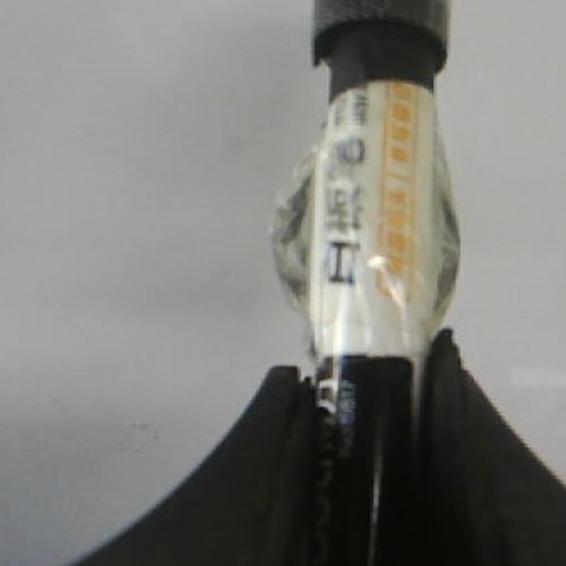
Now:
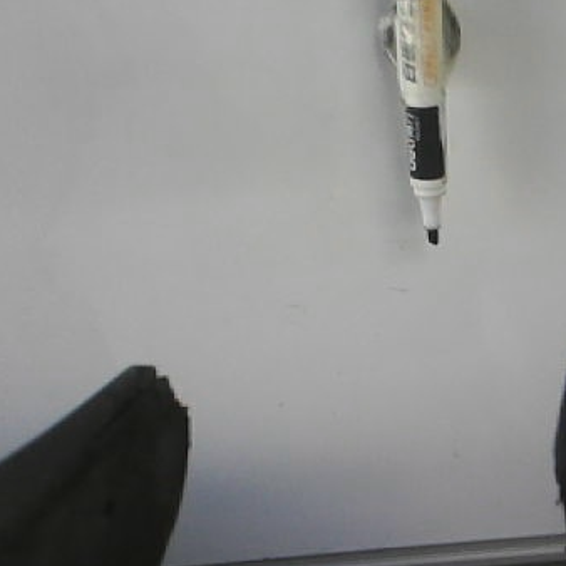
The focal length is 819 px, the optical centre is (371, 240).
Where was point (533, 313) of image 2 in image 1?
hidden
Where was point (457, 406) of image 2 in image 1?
out of view
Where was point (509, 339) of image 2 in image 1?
hidden
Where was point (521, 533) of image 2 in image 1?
out of view
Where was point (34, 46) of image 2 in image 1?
out of view
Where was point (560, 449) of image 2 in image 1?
on the gripper
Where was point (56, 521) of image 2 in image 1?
on the gripper
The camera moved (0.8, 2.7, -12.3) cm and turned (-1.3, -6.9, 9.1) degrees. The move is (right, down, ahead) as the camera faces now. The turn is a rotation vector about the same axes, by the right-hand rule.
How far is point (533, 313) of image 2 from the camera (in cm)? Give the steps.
Same point in image 1: hidden, so can't triangulate
Estimated depth ~ 37.2 cm
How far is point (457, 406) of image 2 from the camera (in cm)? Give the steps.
Same point in image 1: out of view, so can't triangulate
Estimated depth ~ 39.6 cm
